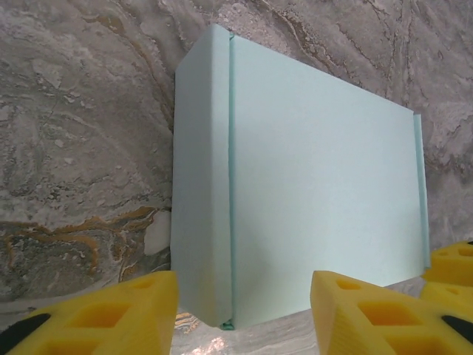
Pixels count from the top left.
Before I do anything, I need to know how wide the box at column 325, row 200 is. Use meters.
0.103 m
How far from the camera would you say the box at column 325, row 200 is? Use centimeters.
12.8 cm
